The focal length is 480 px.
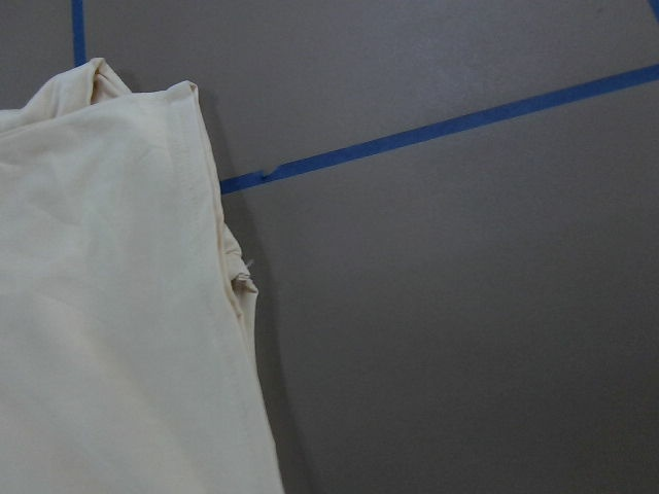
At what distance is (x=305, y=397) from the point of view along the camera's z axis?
27.6 cm

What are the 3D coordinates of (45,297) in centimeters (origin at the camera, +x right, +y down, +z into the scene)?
(-19.0, 3.5, 31.7)

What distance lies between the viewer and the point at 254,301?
0.296 meters

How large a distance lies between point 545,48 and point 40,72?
0.377m

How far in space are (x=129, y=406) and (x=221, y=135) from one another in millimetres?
184

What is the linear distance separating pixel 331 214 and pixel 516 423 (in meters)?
0.159

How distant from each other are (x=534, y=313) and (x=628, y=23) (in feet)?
0.637

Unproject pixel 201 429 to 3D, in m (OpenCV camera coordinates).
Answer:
(-0.075, 0.107, 0.277)

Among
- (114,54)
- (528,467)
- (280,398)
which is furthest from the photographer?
(114,54)

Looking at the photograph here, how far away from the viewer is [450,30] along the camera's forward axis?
318 mm

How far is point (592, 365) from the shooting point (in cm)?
25.3

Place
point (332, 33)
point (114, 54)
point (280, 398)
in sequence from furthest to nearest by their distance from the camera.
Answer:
point (114, 54) > point (332, 33) > point (280, 398)

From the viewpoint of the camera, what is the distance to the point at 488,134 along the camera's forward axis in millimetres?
295

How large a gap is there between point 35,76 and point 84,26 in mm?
57

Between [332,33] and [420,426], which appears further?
[332,33]

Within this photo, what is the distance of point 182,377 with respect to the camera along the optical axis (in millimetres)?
286

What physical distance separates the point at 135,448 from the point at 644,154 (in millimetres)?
340

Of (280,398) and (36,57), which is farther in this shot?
(36,57)

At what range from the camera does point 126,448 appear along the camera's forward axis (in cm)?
27.6

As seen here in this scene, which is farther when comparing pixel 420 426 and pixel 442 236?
pixel 442 236

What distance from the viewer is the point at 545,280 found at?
0.268 m

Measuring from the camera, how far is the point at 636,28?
29.5 centimetres

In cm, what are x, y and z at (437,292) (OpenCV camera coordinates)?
(6.2, 2.8, 27.8)
